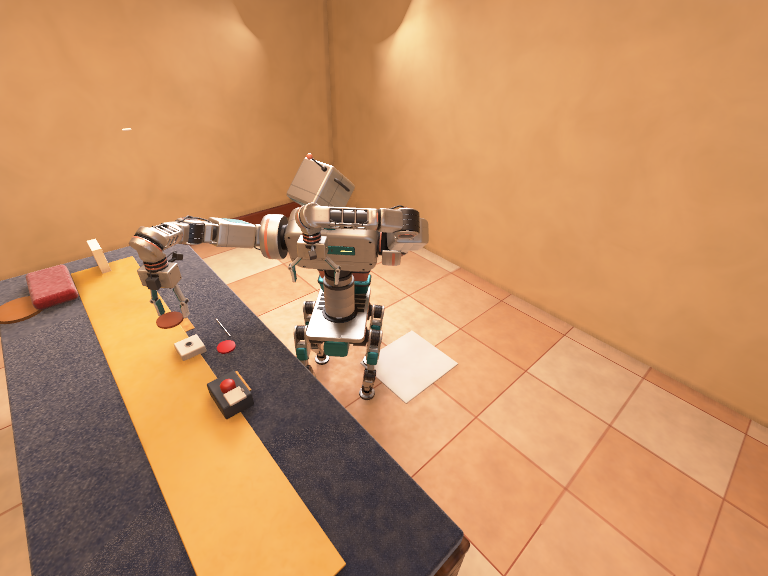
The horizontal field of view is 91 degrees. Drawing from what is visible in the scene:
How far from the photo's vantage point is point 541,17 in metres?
2.299

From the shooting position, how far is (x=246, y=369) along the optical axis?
4.672ft

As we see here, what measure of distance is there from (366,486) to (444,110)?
113.01 inches

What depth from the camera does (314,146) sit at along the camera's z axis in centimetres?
419.2

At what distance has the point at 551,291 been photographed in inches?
115.69

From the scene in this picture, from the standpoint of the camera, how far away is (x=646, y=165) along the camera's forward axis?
2179 mm

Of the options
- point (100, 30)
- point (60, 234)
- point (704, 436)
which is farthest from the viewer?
point (60, 234)

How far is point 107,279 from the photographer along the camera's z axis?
1.856 meters

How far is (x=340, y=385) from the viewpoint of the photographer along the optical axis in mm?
2361

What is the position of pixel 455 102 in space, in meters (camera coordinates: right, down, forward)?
(0.561, -1.456, 2.954)

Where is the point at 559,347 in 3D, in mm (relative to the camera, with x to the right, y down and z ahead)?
(1265, 429, 2712)

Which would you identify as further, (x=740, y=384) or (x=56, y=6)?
(x=56, y=6)

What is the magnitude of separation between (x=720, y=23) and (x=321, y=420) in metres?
2.502

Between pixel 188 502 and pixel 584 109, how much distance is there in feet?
9.030

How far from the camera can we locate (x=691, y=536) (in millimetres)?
1721

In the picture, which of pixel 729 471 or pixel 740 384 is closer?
pixel 729 471

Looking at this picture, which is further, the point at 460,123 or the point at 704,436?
the point at 460,123

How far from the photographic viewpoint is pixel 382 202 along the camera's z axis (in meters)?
4.062

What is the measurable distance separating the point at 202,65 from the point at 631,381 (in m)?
4.051

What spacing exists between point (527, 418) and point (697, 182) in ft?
5.237

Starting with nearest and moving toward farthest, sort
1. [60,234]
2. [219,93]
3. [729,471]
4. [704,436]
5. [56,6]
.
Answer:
[729,471] → [704,436] → [56,6] → [60,234] → [219,93]

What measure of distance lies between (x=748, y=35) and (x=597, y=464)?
2166mm

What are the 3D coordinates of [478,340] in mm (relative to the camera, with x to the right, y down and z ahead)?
(689, 383, 2743)
